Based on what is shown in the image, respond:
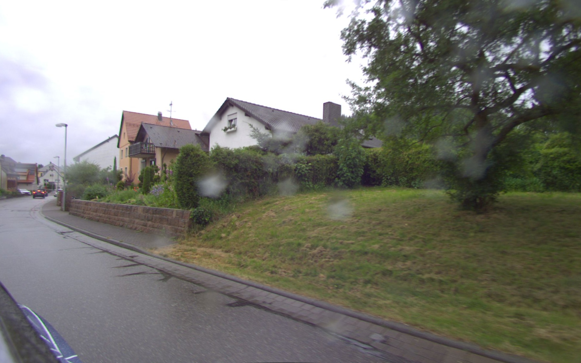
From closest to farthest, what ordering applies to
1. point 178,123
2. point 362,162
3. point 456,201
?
1. point 456,201
2. point 362,162
3. point 178,123

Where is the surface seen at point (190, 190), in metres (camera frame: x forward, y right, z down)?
(9.43, -2.99, 0.29)

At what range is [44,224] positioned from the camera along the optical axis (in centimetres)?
1534

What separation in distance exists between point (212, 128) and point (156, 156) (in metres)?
10.1

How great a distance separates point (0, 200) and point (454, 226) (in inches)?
2528

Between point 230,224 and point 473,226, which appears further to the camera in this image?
point 230,224

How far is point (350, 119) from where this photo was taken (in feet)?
26.8

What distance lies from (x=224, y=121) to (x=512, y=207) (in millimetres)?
20149

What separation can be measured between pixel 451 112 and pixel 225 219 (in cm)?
712

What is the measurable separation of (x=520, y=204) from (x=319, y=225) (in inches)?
172

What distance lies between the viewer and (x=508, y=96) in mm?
6497

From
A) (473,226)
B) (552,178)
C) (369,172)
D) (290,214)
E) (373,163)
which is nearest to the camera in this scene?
(473,226)

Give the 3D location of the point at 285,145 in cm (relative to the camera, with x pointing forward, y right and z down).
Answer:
(1518, -4, -174)

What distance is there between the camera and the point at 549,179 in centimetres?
1057

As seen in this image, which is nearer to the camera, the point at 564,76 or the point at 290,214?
the point at 564,76

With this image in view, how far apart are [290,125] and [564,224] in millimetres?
16642

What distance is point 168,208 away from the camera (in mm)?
10898

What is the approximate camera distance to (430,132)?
8.56 meters

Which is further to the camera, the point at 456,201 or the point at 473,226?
the point at 456,201

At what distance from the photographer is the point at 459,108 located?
7884mm

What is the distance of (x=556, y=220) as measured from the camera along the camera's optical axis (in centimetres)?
521

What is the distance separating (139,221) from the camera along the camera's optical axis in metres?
11.1

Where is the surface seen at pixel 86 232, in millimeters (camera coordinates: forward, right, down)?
(11080, -7313, 1871)
